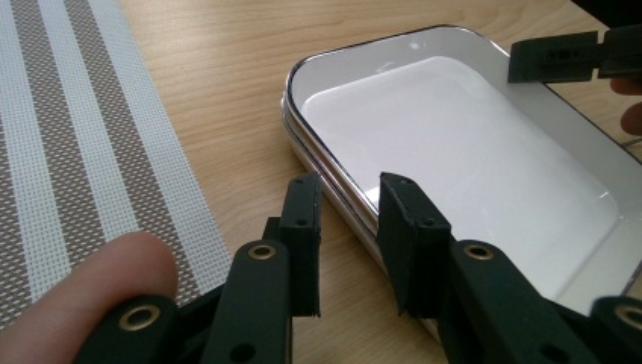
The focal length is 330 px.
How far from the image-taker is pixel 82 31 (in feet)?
0.556

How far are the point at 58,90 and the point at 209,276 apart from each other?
0.112 metres

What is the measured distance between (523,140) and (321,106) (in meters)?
0.122

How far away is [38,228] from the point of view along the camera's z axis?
11.3 cm

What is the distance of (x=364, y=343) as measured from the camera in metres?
0.120

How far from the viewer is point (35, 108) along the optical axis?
138mm

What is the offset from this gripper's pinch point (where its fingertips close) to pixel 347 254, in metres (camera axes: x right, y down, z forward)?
(0.001, 0.023, 0.025)

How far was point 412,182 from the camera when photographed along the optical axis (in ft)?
0.294

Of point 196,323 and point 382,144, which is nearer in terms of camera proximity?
point 196,323

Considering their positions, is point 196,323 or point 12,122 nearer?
point 196,323

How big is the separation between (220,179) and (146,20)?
0.116 metres

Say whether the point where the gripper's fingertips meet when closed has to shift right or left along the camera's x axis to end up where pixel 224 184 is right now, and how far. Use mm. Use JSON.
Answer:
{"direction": "left", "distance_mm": 51}

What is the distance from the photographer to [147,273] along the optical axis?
0.060 meters

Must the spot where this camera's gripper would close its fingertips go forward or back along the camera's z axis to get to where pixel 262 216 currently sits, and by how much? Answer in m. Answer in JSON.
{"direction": "forward", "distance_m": 0.024}

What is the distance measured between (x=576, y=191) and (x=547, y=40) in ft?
0.276

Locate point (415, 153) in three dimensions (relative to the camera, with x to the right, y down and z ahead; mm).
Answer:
(50, -15, 173)

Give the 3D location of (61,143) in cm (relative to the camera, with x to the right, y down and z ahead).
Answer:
(-10.6, -1.6, 13.3)

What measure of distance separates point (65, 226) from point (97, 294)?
0.082 meters

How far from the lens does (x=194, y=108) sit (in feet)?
0.525

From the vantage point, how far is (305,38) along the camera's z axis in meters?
0.214

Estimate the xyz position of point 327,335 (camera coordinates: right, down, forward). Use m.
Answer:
(0.002, 0.055, 0.118)

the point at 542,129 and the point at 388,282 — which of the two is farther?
the point at 542,129

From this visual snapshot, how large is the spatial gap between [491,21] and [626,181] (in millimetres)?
194

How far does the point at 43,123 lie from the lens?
13.5 cm

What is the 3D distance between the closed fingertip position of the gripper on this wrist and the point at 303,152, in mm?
31

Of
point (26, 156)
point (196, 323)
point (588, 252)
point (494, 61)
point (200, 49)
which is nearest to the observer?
point (196, 323)

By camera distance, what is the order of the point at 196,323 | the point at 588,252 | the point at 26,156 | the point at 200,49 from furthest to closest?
the point at 200,49 → the point at 588,252 → the point at 26,156 → the point at 196,323
